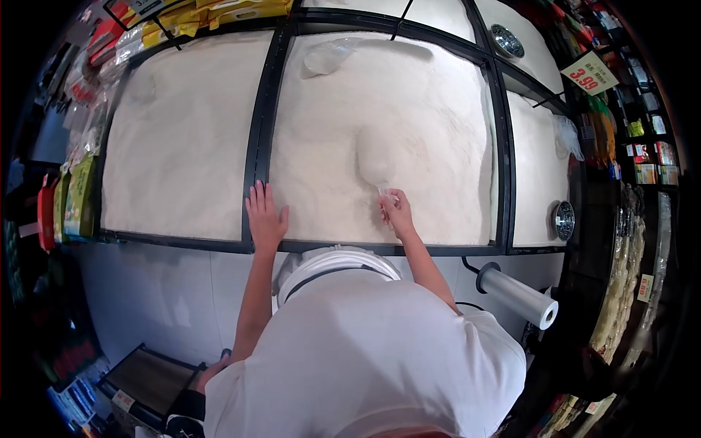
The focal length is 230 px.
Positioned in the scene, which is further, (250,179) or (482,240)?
(482,240)

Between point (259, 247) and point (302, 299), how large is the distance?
0.30 meters

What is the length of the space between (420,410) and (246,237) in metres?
0.56

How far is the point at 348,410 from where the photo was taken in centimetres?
14.1

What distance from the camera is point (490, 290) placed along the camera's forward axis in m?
0.64

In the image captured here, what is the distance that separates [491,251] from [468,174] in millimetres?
282

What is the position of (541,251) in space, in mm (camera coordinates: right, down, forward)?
(816, 100, 690)

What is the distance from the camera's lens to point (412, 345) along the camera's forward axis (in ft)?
0.64

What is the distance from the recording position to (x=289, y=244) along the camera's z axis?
23.01 inches

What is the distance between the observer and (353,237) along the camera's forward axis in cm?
64.2

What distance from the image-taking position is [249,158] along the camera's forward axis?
54.4cm

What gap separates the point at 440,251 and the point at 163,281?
223.9cm

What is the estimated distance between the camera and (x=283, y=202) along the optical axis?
0.62m

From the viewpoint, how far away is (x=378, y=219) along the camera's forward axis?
66.2cm

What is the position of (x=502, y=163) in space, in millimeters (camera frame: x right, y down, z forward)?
(553, -230, 648)

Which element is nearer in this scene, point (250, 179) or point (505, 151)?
point (250, 179)

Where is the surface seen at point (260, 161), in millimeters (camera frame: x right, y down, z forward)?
(-234, -175, 548)

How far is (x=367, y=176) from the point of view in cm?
59.8

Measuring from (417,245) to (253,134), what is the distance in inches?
20.32

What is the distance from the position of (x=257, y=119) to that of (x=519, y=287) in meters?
0.92
